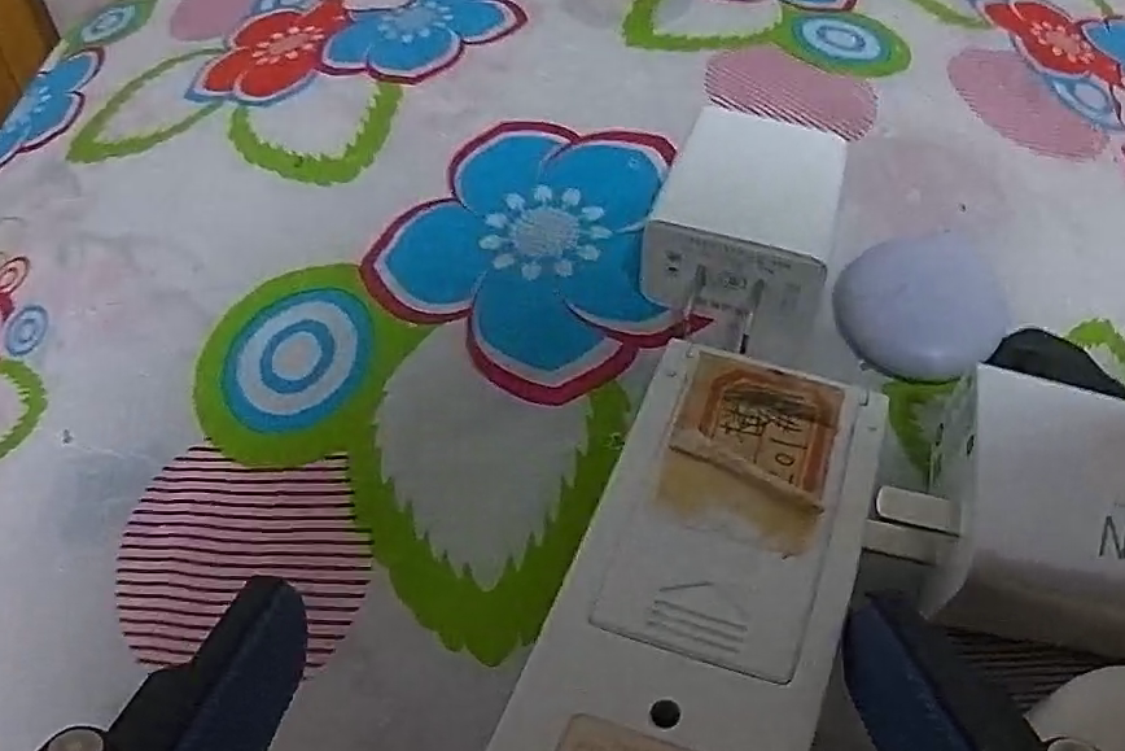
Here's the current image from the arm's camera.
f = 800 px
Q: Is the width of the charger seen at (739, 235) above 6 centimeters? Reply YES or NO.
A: NO
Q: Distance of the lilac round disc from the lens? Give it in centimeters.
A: 17 centimeters
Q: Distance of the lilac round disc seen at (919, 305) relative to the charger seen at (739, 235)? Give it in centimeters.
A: 5 centimeters
